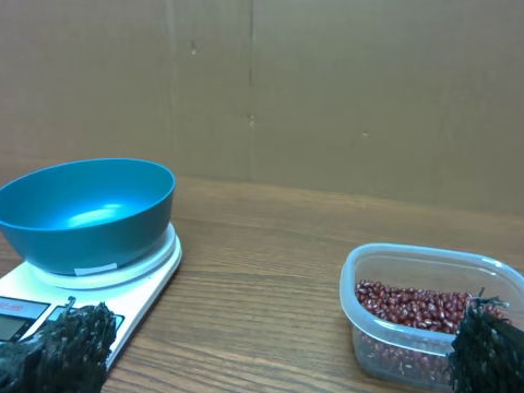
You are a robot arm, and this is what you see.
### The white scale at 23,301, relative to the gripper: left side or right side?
left

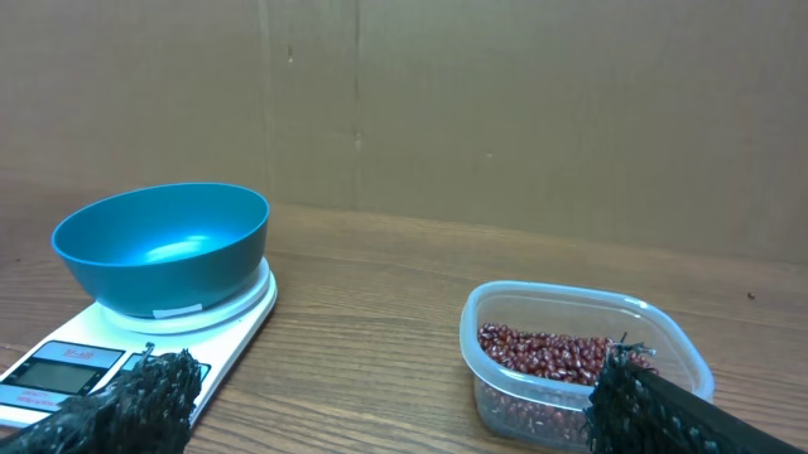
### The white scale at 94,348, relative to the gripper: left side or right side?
left

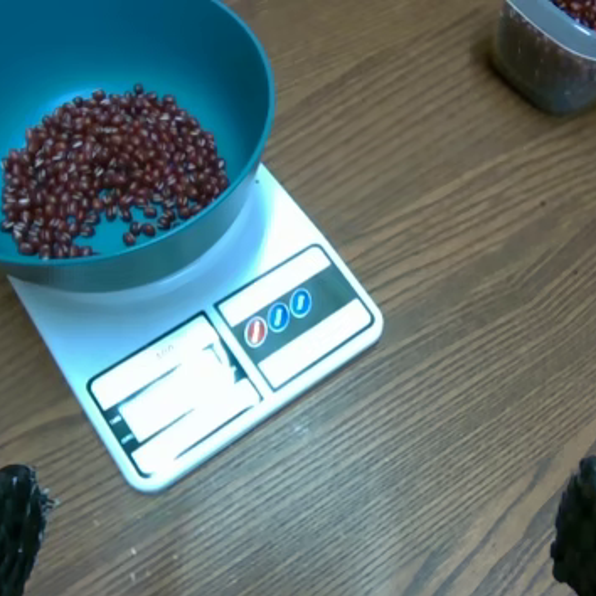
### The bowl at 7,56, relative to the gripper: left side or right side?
left

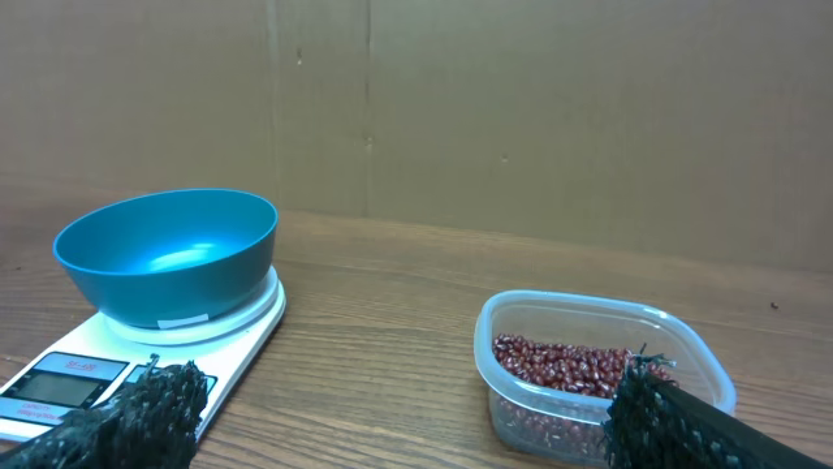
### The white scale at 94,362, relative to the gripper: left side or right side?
left

